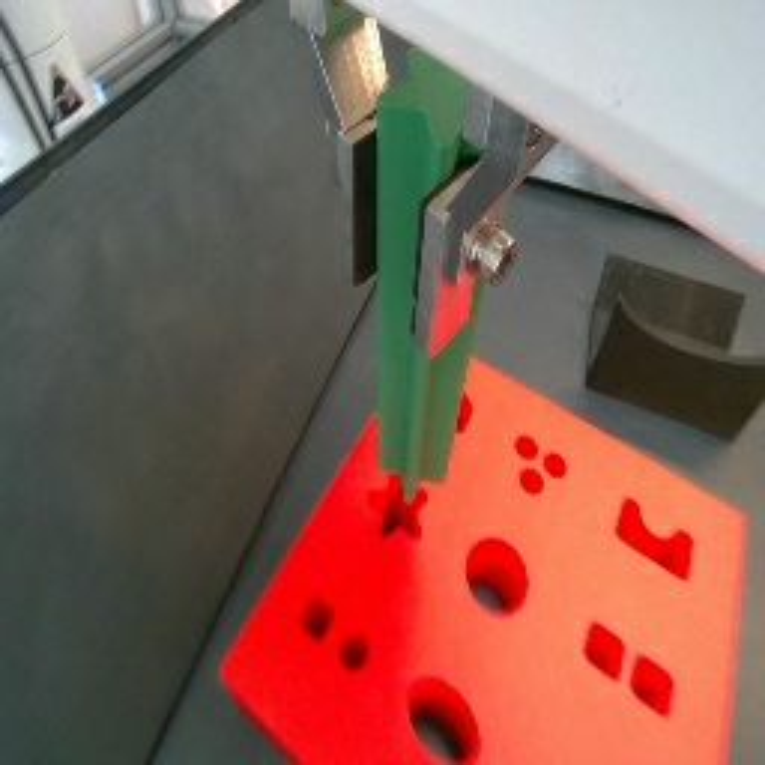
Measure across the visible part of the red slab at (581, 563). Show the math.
Physical size: about 27.1 cm
Edge pixels: (285, 563), (742, 563)
Size in pixels = 742 - 285 = 457 px
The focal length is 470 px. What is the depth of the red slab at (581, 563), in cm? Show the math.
Depth = focal length * physical size / size in pixels = 470 * 27.1 / 457 = 27.9 cm
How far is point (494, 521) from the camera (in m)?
0.288
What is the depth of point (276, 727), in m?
0.233
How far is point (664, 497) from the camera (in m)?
0.297
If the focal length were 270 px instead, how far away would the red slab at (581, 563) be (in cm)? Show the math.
Depth = focal length * physical size / size in pixels = 270 * 27.1 / 457 = 16.0 cm
